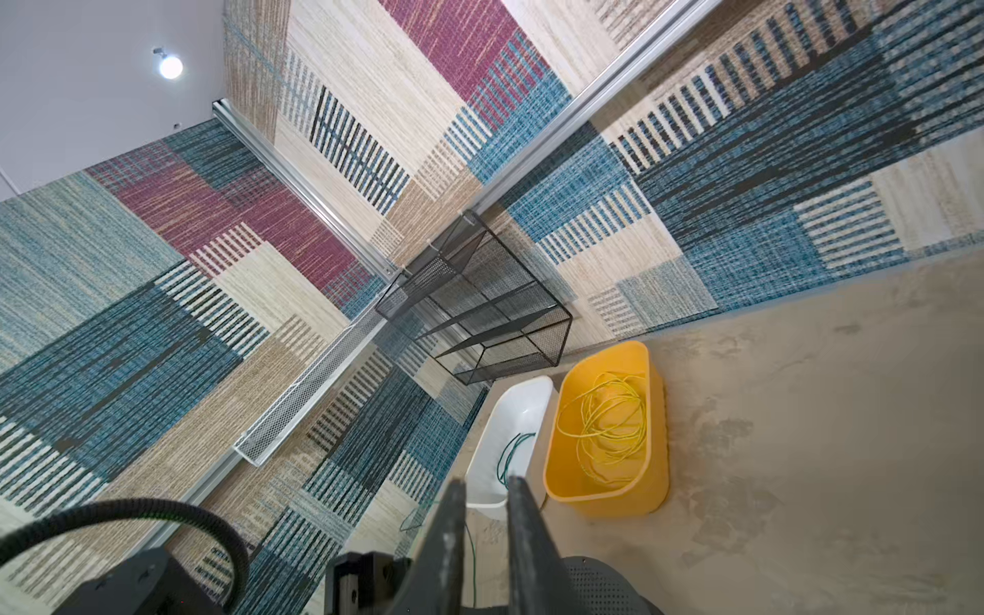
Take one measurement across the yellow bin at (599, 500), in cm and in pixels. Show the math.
Real size: about 24.8 cm
Opposite edges: (601, 351), (607, 516)
Size in pixels = sqrt((607 - 601)^2 + (516 - 351)^2) = 165 px
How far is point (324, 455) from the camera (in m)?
0.762
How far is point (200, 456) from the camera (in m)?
0.643
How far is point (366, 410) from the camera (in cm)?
83.9
